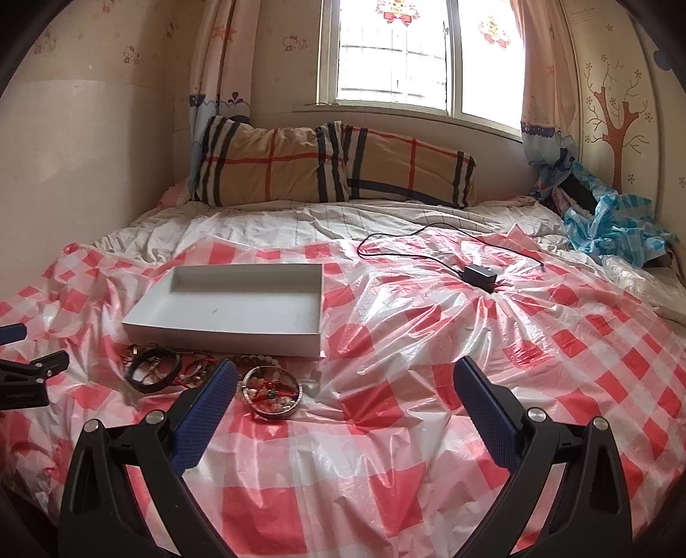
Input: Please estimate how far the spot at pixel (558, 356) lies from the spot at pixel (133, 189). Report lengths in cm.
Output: 139.5 centimeters
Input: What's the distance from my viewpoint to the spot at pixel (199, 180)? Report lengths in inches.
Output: 36.1 inches
